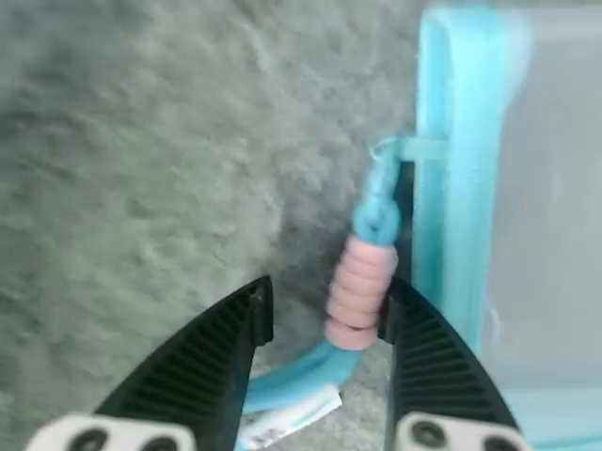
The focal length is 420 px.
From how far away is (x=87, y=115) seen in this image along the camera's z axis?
0.362 feet

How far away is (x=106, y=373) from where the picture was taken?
136mm

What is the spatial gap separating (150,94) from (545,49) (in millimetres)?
102

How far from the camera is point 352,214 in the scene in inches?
4.74

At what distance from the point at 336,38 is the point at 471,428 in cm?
9.1

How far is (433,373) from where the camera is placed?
90 mm

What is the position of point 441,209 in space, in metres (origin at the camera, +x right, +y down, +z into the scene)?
(0.036, -0.005, 0.116)

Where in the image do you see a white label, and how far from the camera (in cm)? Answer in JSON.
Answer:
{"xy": [283, 427], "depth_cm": 13.3}

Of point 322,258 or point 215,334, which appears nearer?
point 215,334

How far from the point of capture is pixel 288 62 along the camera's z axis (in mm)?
108

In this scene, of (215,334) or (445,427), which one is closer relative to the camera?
(445,427)

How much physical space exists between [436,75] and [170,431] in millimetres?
98

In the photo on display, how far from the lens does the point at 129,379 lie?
0.084m

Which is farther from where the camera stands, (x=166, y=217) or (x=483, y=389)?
(x=166, y=217)

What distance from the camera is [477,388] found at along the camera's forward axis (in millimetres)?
87

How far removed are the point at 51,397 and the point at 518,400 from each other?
0.155 metres

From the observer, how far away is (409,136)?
11.4 centimetres

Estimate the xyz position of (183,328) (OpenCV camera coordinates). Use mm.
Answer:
(-30, 24, 100)
